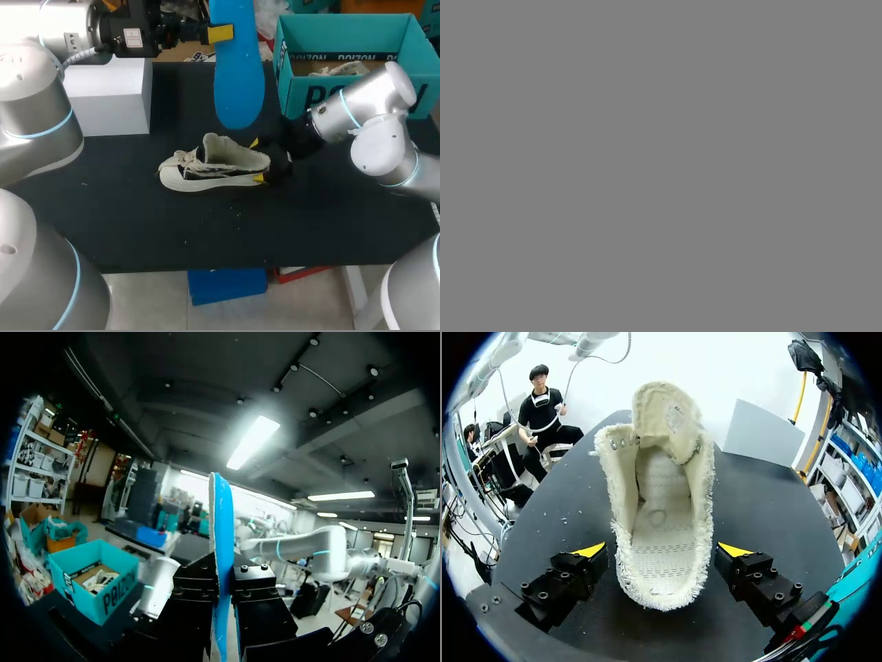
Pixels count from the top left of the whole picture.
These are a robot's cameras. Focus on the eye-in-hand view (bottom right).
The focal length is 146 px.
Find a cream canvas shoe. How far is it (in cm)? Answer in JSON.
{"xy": [660, 539], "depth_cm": 14.1}
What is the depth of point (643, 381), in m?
1.096
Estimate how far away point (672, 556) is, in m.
0.128
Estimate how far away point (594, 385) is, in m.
1.088
